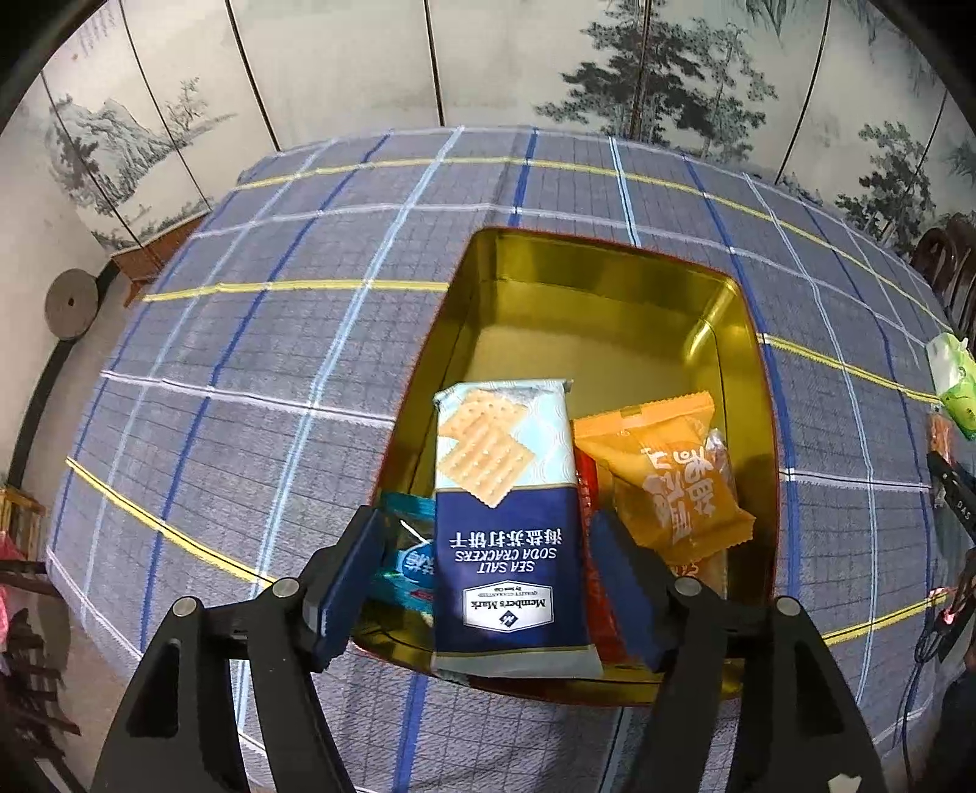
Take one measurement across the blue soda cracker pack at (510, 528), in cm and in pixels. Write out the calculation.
Physical size ≈ 5.1 cm
Edges: (435, 528), (579, 528)
Apparent size = 579 − 435 = 144 px
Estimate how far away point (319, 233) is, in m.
0.305
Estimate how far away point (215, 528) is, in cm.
18.3
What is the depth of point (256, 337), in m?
0.249
